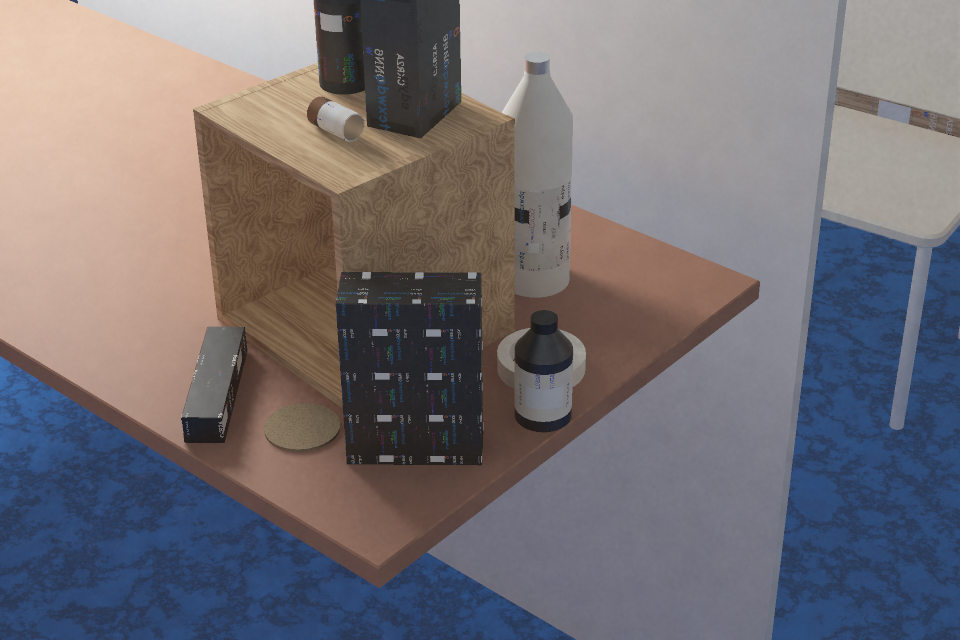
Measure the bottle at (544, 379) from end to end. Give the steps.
Real span ≈ 14.2 cm
Edges: (544, 310), (544, 431)
Apparent span = 431 - 310 = 121 px
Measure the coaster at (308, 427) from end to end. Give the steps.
Real span ≈ 8.5 cm
Edges: (264, 427), (339, 427)
Apparent span = 339 - 264 = 75 px
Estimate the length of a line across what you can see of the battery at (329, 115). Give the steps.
Real span ≈ 6.8 cm
Edges: (309, 105), (361, 131)
Apparent span = √((361 - 309)² + (131 - 105)²) = 58 px
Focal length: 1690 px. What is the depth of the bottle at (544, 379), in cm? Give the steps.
Distance from the camera = focal length × real span / apparent span = 1690 × 14.2 / 121 = 198.3 cm
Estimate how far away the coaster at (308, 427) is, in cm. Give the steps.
Distance from the camera = focal length × real span / apparent span = 1690 × 8.5 / 75 = 191.5 cm
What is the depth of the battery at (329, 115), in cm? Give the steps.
Distance from the camera = focal length × real span / apparent span = 1690 × 6.8 / 58 = 198.1 cm
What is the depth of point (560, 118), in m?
2.017
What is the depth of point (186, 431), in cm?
188.8
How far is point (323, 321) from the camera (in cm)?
207.6
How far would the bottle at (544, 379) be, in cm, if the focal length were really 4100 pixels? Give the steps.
Distance from the camera = focal length × real span / apparent span = 4100 × 14.2 / 121 = 481.2 cm
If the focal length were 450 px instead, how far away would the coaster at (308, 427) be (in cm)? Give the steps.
Distance from the camera = focal length × real span / apparent span = 450 × 8.5 / 75 = 51.0 cm
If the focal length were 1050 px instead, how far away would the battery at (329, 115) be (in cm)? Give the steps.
Distance from the camera = focal length × real span / apparent span = 1050 × 6.8 / 58 = 123.1 cm
